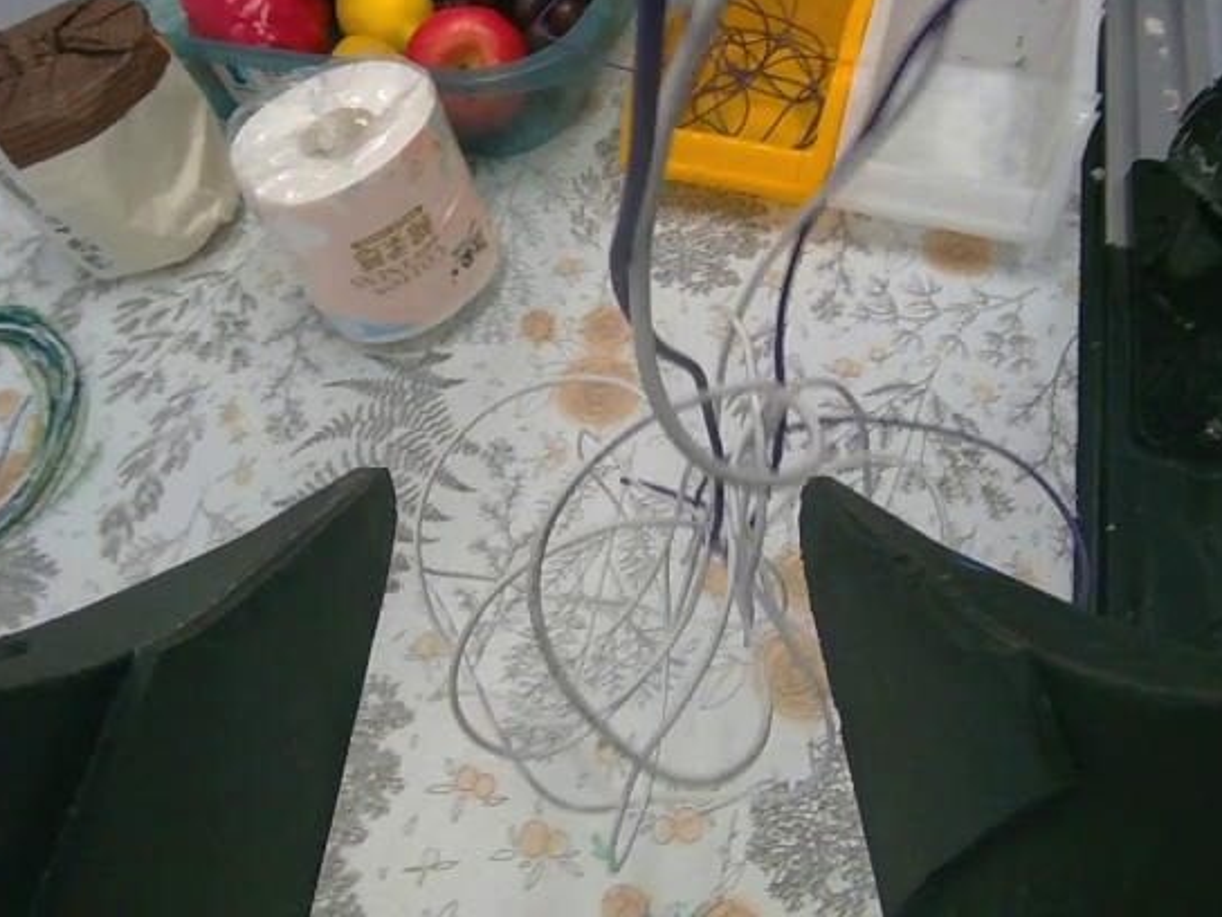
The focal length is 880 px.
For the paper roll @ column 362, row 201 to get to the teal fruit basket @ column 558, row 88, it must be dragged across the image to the right.
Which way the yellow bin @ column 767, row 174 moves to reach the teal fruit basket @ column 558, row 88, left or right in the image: left.
